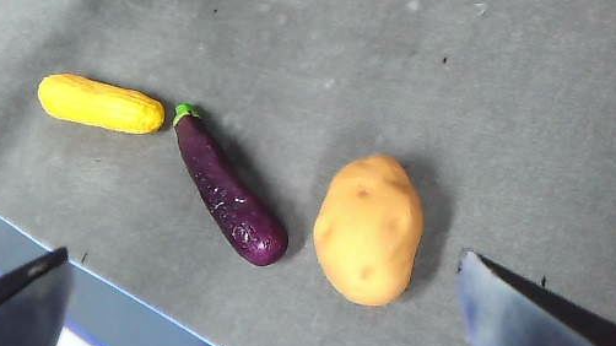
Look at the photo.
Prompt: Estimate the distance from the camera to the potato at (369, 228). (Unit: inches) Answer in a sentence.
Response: The potato at (369, 228) has a depth from the camera of 12.7 inches.

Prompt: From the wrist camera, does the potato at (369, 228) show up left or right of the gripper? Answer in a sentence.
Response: Relative to the gripper, the potato at (369, 228) is on the right.

